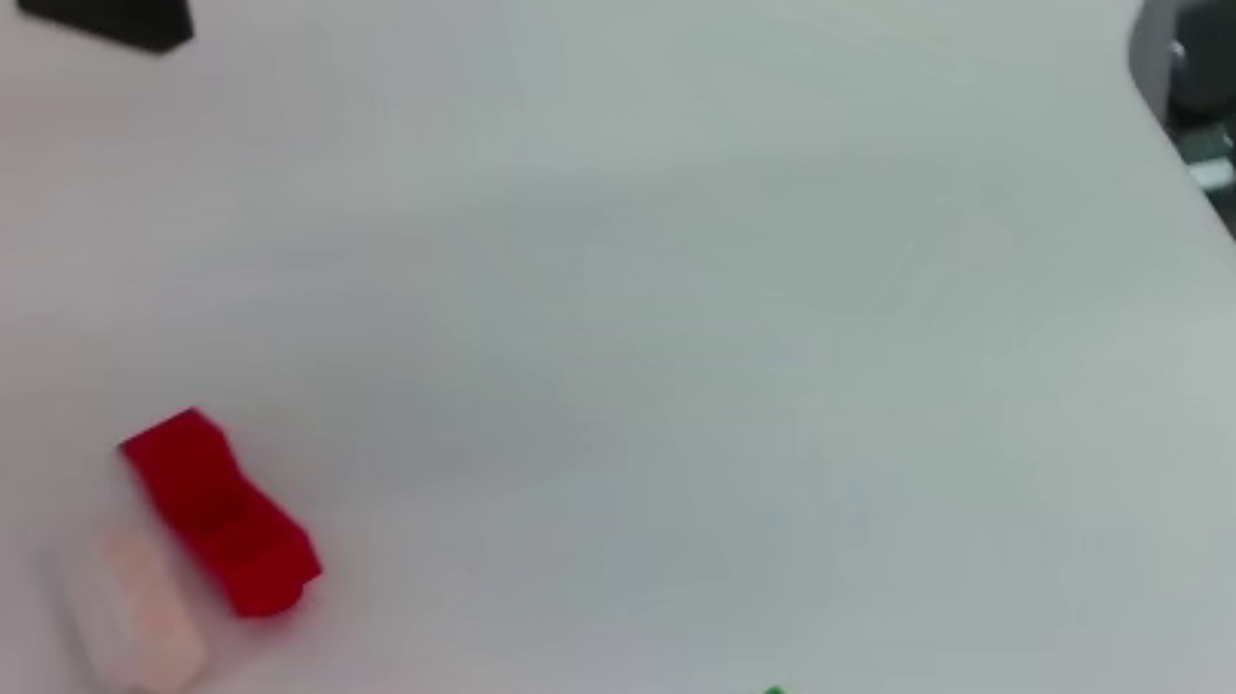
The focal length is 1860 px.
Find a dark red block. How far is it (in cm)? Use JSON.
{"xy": [218, 505], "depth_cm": 33.1}
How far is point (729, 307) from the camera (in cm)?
37.1
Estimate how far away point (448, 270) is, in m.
0.39
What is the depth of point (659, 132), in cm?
41.6
